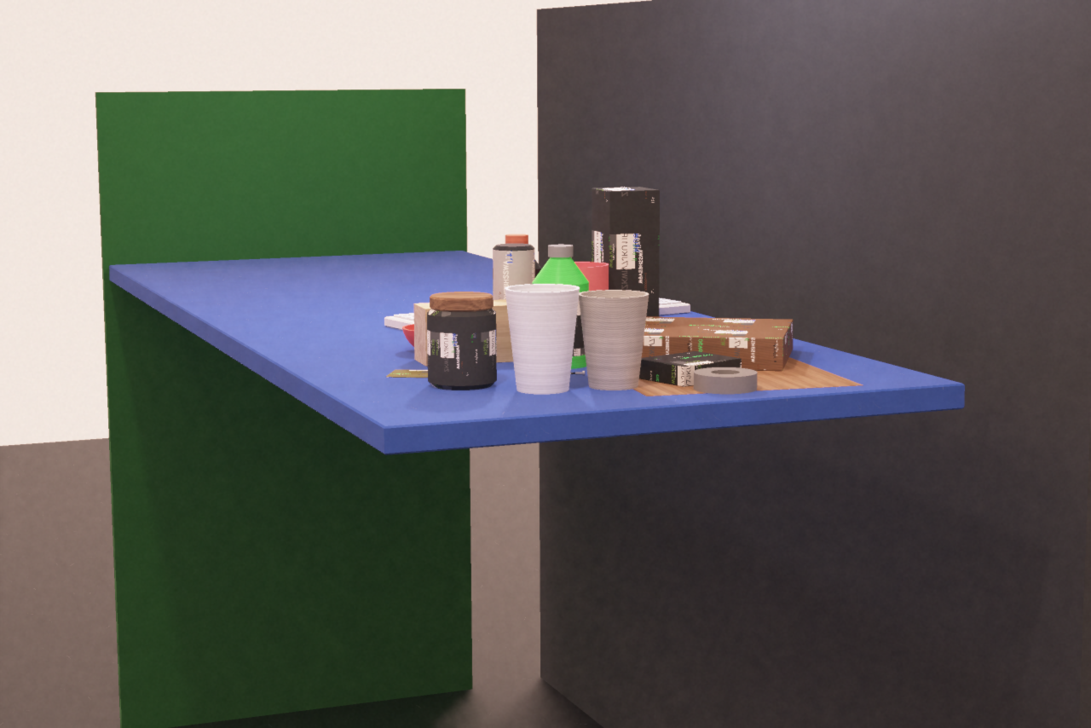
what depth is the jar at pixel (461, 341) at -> ~217 cm
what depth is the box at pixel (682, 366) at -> ~219 cm
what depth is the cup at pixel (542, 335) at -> ~214 cm
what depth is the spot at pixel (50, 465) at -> ~622 cm
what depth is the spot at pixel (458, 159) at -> ~379 cm
